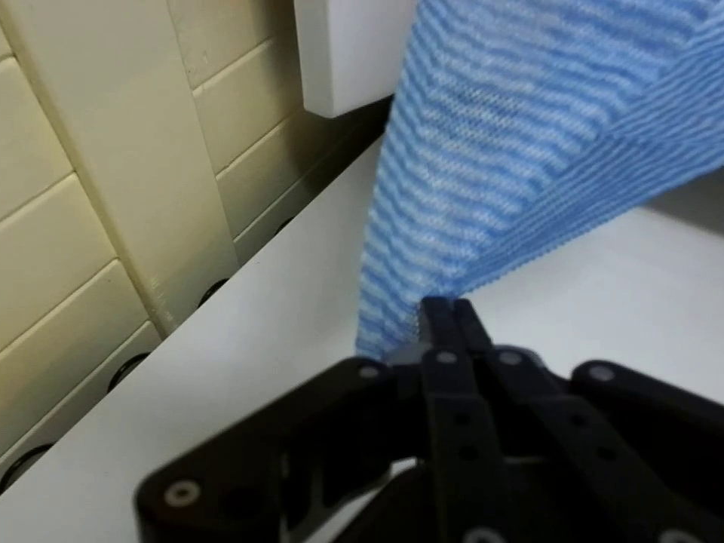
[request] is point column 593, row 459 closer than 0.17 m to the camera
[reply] Yes
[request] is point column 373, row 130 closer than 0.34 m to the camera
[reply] No
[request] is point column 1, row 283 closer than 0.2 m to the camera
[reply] No
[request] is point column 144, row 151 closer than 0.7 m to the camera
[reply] Yes
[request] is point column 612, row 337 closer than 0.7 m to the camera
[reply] Yes
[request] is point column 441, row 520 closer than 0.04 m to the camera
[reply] No
